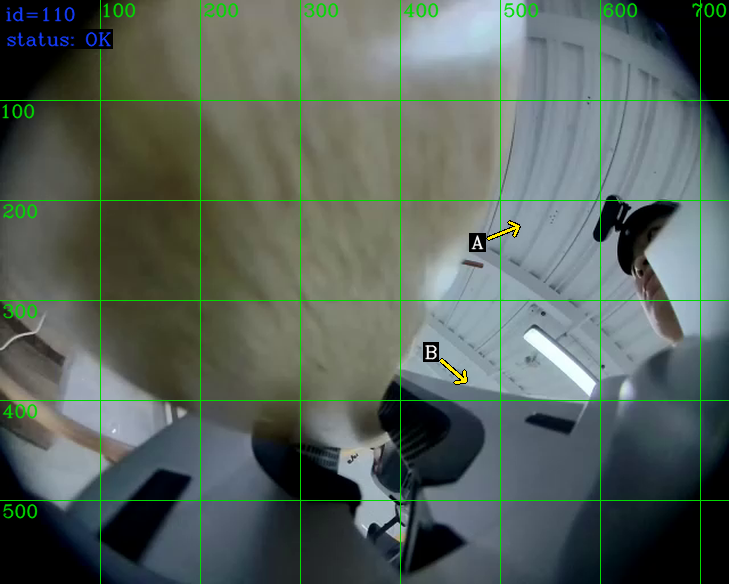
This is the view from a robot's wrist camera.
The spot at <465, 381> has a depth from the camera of 3.19 m.
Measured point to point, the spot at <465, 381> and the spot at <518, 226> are 3.39 m apart.
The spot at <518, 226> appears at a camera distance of 1.15 m.
